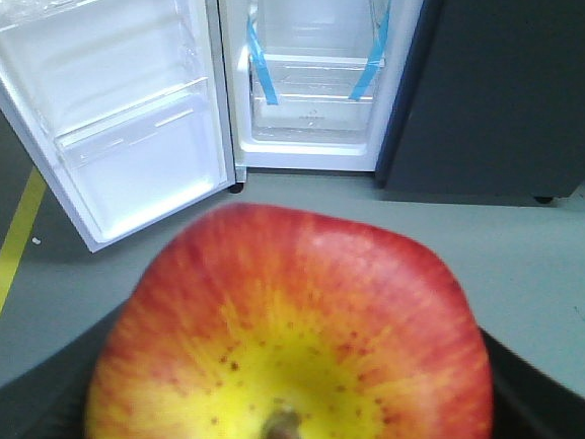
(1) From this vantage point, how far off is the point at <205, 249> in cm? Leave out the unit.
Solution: 8.9
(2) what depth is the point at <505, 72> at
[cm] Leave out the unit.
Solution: 93.5
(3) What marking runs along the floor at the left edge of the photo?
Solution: A yellow stripe
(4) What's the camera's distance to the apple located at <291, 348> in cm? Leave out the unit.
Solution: 8.4
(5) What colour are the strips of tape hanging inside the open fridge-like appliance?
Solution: The strips of tape are light blue.
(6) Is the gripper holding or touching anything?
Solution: A round fruit that looks like an apple is right in front of the camera, but no gripper fingers are visible, so it's unclear whether it's being held.
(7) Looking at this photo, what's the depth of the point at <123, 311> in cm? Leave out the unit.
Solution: 8.9
